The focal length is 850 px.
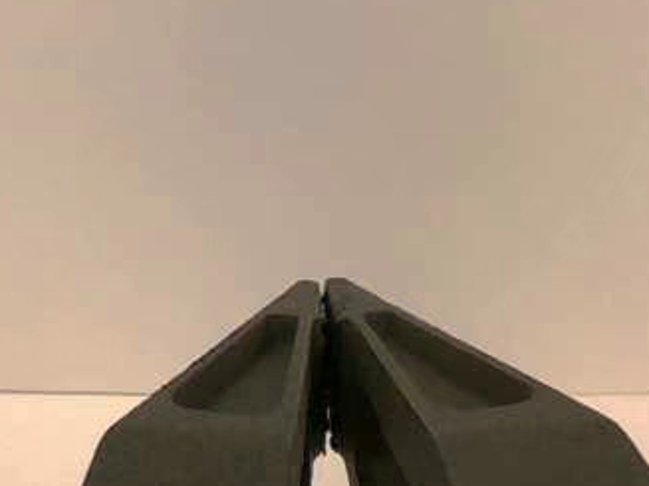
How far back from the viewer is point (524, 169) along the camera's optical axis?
580 millimetres

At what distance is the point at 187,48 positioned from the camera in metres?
0.532

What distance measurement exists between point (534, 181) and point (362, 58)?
0.489 ft

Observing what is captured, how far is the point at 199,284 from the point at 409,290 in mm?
154

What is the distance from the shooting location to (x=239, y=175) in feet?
1.896

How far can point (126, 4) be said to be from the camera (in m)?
0.517

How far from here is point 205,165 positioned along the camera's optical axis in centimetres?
57.4

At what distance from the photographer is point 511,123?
56.3 cm

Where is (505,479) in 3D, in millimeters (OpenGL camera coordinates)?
(13, -16, -62)

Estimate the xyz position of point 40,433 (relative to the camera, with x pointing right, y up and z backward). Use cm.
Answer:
(-21.3, -14.2, -63.6)

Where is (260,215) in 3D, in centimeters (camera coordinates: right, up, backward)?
(-4.5, 2.1, -59.4)

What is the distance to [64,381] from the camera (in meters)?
0.667

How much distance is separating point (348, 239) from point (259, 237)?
0.063 meters

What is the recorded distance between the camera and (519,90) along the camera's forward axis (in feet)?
1.811

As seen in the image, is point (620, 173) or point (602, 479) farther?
point (620, 173)

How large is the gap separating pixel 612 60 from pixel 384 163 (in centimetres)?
16.1

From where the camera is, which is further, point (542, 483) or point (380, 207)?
point (380, 207)

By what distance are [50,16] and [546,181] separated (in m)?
0.348

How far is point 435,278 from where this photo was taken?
62.2 cm

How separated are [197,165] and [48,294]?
0.523ft
